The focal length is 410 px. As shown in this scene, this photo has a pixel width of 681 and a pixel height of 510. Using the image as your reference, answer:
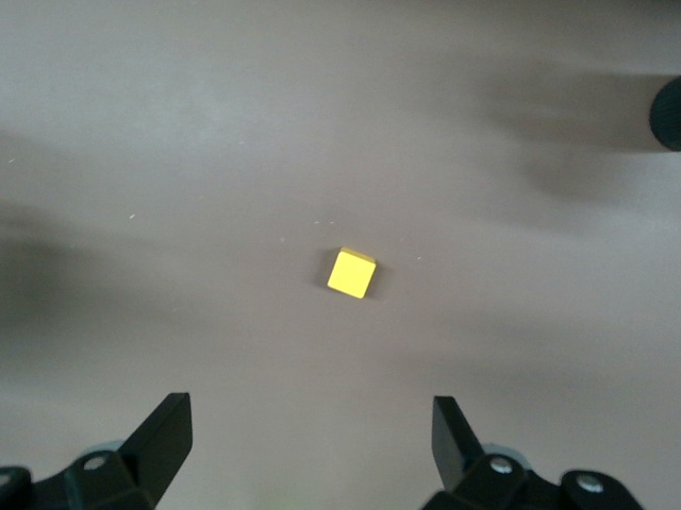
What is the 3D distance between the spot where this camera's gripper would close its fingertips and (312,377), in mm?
468

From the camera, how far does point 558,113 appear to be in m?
0.54

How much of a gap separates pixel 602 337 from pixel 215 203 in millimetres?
581

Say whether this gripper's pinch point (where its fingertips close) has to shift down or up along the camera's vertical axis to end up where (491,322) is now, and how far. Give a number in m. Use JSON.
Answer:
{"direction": "down", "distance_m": 0.034}

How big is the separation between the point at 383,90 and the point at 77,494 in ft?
1.77

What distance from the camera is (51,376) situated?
63.8 centimetres

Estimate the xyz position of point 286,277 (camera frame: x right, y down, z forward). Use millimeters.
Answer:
(-81, 30, 593)

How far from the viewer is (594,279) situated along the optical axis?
1.862ft

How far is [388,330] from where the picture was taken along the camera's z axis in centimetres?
59.6

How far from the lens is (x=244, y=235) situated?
58.6cm

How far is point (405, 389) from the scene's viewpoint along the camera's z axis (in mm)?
608

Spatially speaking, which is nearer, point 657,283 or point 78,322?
point 657,283

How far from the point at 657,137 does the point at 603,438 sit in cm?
43.1

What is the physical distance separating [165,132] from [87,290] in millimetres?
266

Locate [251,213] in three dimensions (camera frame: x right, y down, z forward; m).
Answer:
(-0.129, -0.062, 0.581)

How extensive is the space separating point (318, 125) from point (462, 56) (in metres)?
0.21

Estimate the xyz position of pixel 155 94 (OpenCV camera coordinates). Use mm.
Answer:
(-258, -224, 562)

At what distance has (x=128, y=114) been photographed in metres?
0.57

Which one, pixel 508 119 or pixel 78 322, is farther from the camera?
pixel 78 322

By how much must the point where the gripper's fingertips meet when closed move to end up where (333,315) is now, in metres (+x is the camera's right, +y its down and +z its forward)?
(-0.003, 0.025, 0.434)

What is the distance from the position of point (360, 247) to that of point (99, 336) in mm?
420

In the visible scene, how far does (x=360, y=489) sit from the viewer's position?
638 millimetres

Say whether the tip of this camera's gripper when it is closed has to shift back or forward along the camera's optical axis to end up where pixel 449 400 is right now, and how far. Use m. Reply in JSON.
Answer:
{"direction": "back", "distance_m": 0.027}

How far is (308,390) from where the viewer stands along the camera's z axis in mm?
617

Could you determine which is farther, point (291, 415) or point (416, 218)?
point (291, 415)
